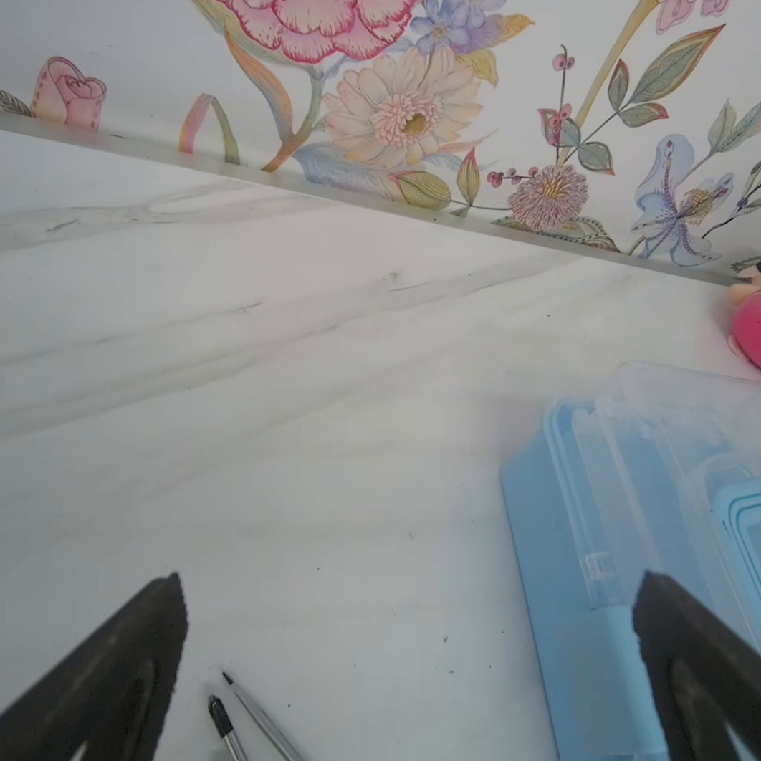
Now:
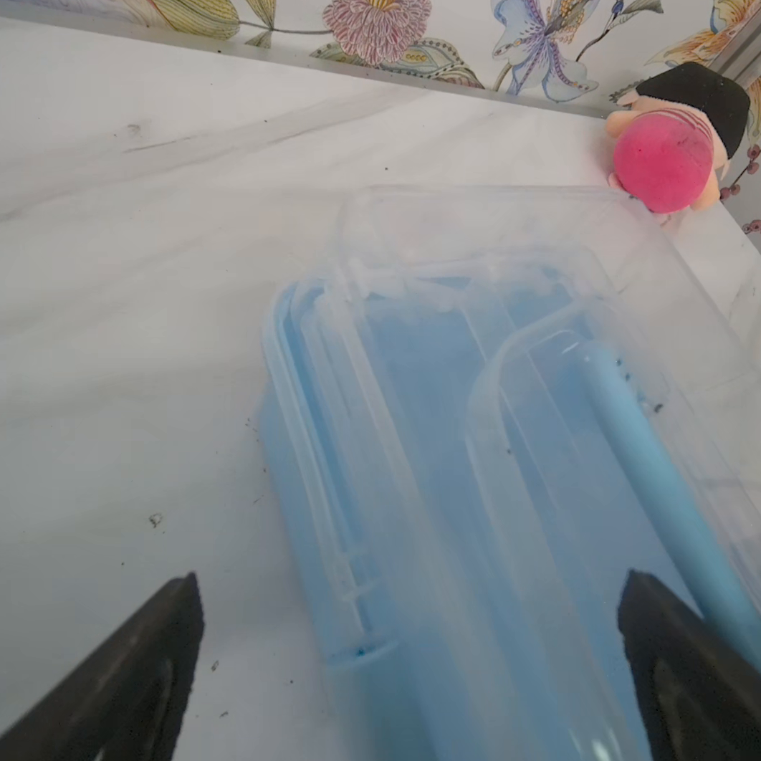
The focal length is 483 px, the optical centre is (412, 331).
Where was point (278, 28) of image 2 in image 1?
[475, 205]
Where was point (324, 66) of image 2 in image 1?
[504, 233]
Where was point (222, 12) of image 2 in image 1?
[441, 194]
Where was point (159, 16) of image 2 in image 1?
[401, 195]
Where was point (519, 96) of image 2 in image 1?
[649, 260]
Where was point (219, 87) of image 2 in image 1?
[441, 249]
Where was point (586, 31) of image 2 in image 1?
[713, 217]
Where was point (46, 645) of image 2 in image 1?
[358, 595]
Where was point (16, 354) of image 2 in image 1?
[338, 415]
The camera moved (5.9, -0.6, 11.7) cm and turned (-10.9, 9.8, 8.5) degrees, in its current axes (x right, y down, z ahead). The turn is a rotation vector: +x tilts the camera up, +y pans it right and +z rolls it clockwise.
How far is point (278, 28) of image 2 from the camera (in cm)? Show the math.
In image 1: (475, 205)
Lens distortion: small, but non-square pixels can throw off triangulation
Depth by eye ≈ 37.9 cm
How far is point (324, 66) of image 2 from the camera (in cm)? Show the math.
In image 1: (504, 233)
Lens distortion: small, but non-square pixels can throw off triangulation
Depth by eye ≈ 40.8 cm
